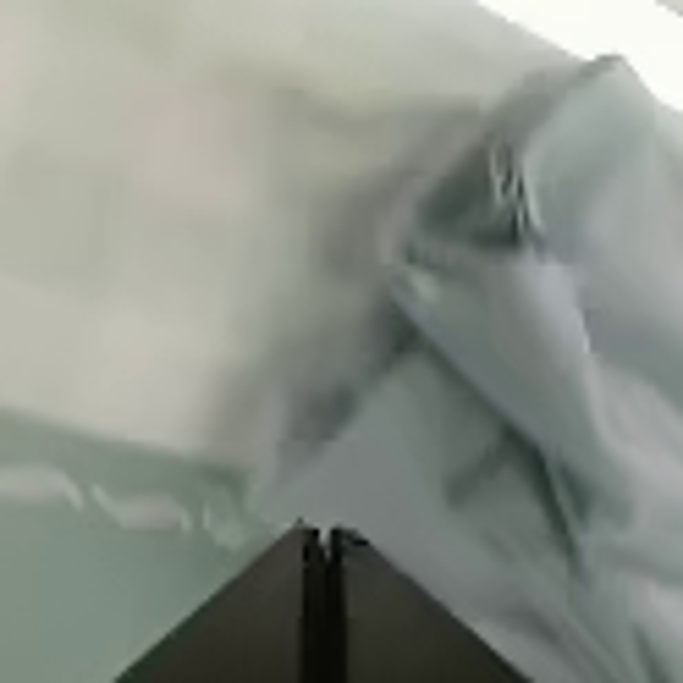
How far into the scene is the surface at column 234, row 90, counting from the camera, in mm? Approximately 408 mm.
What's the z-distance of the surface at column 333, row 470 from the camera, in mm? Roughly 389 mm.
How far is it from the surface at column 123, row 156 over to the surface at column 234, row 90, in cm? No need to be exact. Best guess: 4 cm.
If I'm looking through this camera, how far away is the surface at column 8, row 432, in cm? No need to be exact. It's 35 cm away.
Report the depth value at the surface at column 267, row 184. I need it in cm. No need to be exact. Roughly 41 cm.
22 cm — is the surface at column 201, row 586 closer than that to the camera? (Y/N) N
